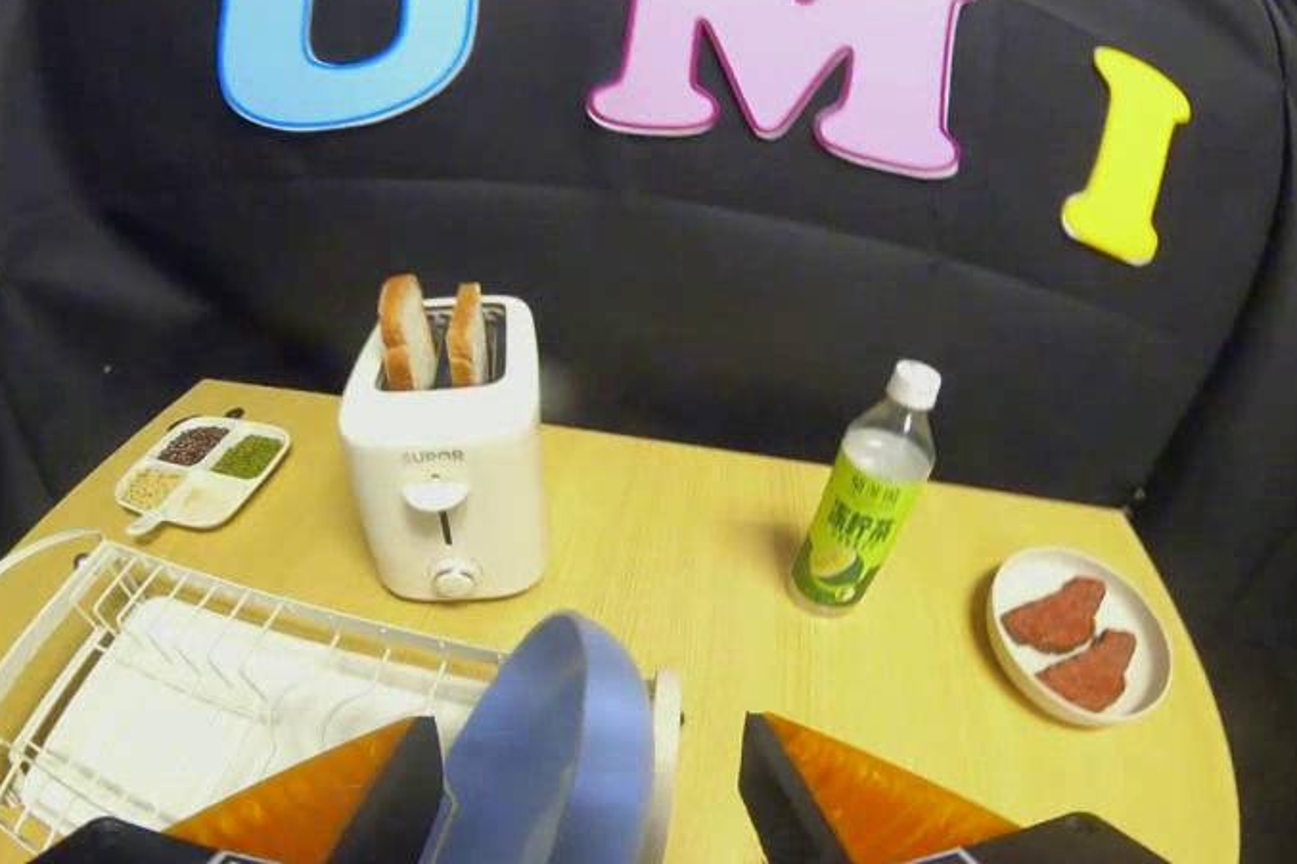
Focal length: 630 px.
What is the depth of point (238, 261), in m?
0.55
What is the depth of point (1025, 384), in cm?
59.3
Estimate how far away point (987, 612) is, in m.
0.41
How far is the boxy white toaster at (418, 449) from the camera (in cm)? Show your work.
Actual span: about 11.2 cm
Edges: (343, 453), (542, 444)
Span in the image = sqrt((542 - 343)^2 + (453 - 444)^2) = 199 px
Depth = focal length * actual span / span in the image = 630 * 11.2 / 199 = 35.5 cm
